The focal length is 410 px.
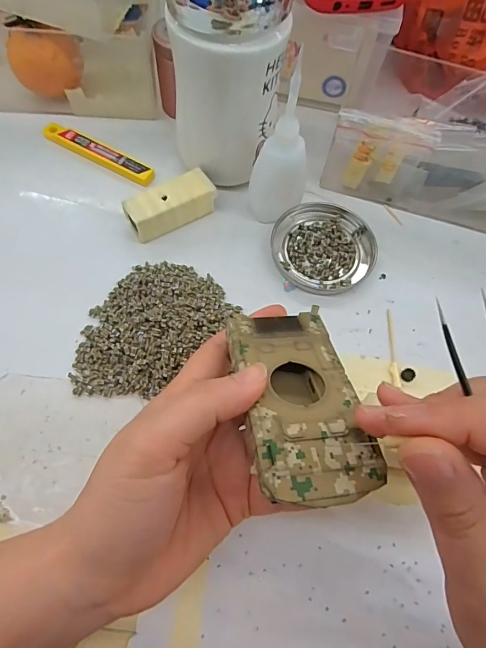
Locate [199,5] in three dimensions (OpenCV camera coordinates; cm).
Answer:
(-2.4, -17.9, 23.0)

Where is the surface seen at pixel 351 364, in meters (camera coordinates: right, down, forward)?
(0.075, 0.028, 0.283)

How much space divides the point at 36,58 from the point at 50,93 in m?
0.032

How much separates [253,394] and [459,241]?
0.266 m

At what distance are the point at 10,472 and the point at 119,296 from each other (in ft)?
0.415

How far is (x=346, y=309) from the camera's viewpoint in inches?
11.84

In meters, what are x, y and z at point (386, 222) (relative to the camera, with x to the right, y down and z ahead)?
(0.118, -0.083, 0.337)

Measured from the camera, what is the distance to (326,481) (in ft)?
0.502

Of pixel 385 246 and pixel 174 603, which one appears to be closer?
pixel 174 603

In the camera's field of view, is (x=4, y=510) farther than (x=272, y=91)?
No

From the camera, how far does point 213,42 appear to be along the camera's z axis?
0.247 metres

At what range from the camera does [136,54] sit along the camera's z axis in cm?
31.9

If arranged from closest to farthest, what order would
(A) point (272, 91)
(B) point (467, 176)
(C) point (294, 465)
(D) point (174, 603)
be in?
(C) point (294, 465), (D) point (174, 603), (A) point (272, 91), (B) point (467, 176)

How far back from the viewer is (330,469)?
156 millimetres

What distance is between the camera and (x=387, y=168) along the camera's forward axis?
0.312 m

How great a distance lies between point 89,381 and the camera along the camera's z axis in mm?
265

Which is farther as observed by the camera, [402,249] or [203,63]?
[402,249]

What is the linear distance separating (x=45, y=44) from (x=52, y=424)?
0.970 ft

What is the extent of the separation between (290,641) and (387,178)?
313mm

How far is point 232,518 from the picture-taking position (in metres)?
0.193

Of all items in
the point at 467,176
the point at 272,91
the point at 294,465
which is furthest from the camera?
the point at 467,176

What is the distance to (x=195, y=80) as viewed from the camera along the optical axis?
0.273 m

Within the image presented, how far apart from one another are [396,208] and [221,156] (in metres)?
0.152
